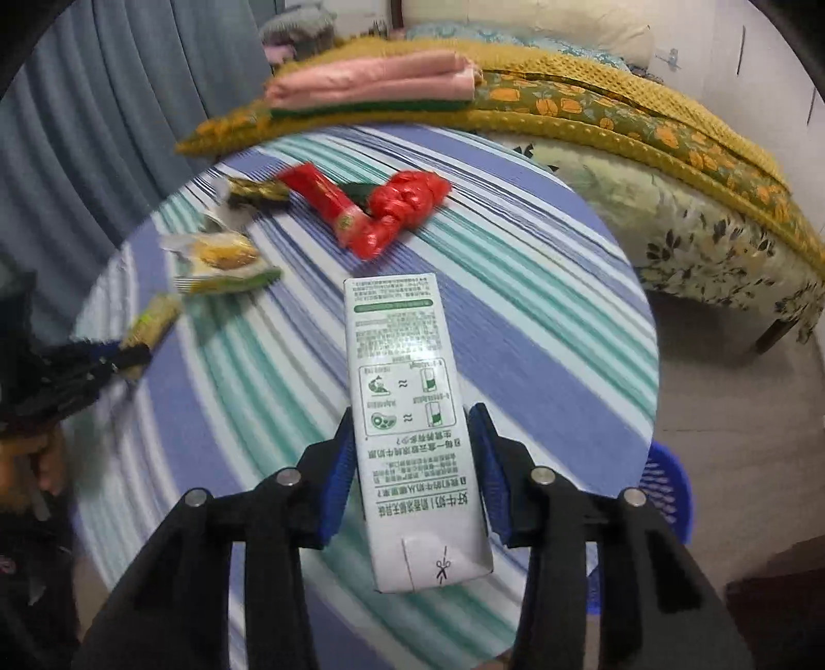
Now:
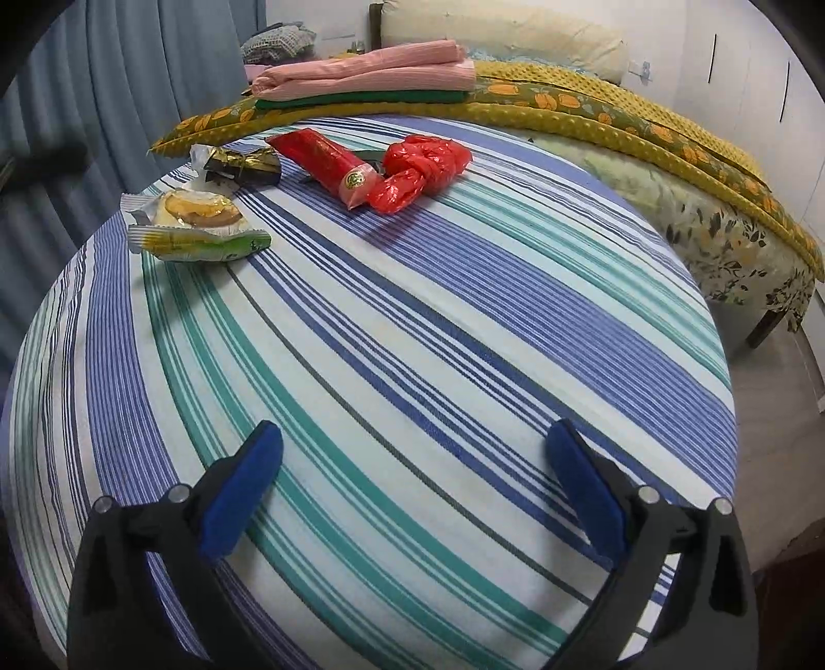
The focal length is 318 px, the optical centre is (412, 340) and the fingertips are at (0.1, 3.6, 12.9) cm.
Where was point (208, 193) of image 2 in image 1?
[231, 233]
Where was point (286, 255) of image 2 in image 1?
[293, 287]
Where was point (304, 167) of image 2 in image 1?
[307, 200]
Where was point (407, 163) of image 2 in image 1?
[385, 210]
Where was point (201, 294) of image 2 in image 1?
[232, 316]
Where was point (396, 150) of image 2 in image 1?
[379, 194]
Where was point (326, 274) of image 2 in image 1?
[321, 306]
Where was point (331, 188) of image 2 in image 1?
[328, 222]
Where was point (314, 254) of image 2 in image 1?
[313, 287]
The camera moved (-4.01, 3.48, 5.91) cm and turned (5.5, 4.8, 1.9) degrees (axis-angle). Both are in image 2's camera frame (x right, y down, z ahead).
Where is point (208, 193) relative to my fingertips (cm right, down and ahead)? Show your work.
In image 1: (231, 233)
Lens distortion: too large to triangulate
Depth by eye ≈ 15.8 cm
Right of the camera ≈ -13.2 cm
Down from the camera ≈ -9.5 cm
Offset = (right, down, depth) - fingertips = (-13.2, -9.5, 15.8) - (0.1, 3.6, 12.9) = (-13.3, -13.1, 2.9) cm
Would the fingertips close on that exact spot? no
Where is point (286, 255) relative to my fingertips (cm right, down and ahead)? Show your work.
In image 1: (293, 287)
Lens distortion: small
Corrected for the turn = (293, 287) rotated by (-5.5, -4.8, -1.9) degrees = (262, 321)
Disparity in y = 321 - 255 = 66 px
Pixels from centre = 321 - 340 = -19 px
Depth = (focal length × move down - pixels from centre × move ahead) / disparity = (318 × 3.48 - (-19) × 5.91) / 66 = (1106.64 - (-112.29)) / 66 = 1218.93 / 66 = 18.5 cm
Right of the camera ≈ -8.0 cm
Down from the camera ≈ -5.4 cm
Offset = (right, down, depth) - fingertips = (-8.0, -5.4, 18.5) - (0.1, 3.6, 12.9) = (-8.1, -9.0, 5.6) cm
Would the fingertips close on that exact spot? no
